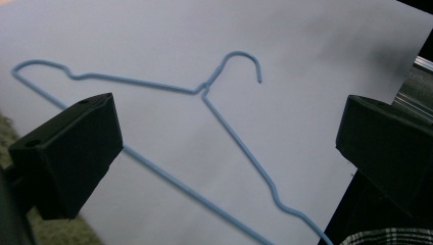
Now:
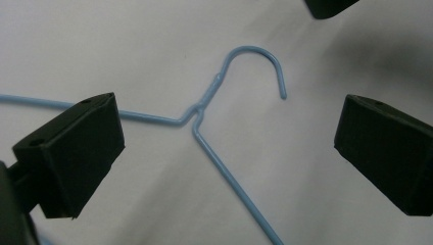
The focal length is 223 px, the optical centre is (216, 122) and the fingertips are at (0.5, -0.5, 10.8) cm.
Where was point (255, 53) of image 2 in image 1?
[244, 56]
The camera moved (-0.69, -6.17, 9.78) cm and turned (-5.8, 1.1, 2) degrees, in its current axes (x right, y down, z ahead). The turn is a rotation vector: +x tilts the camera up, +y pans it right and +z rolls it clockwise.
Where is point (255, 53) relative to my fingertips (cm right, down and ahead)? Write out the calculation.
Same point in image 1: (244, 56)
Lens distortion: small
Without the rotation = (244, 56) rotated by (5.8, -1.1, -2) degrees = (238, 30)
Shift in y = 30 − 53 = -23 px
Pixels from centre = 30 − 122 = -92 px
Depth = (focal length × move down − pixels from centre × move ahead) ÷ shift = (223 × (-6.17) − (-92) × 9.78) ÷ (-23) = (-1375.91 − (-899.76)) ÷ (-23) = -476.15 ÷ (-23) = 20.7 cm
Right of the camera = (x − centre x) × depth ÷ focal length = (255 − 216) × 20.7 ÷ 223 = 3.6 cm
Down from the camera = (y − centre y) × depth ÷ focal length = (53 − 122) × 20.7 ÷ 223 = -6.4 cm
From the fingertips = (right, down, depth) − fingertips = (3.6, -6.4, 20.7) − (0.5, -0.5, 10.8) = (3.1, -5.9, 9.9) cm
Would closing now pinch that exact spot? no
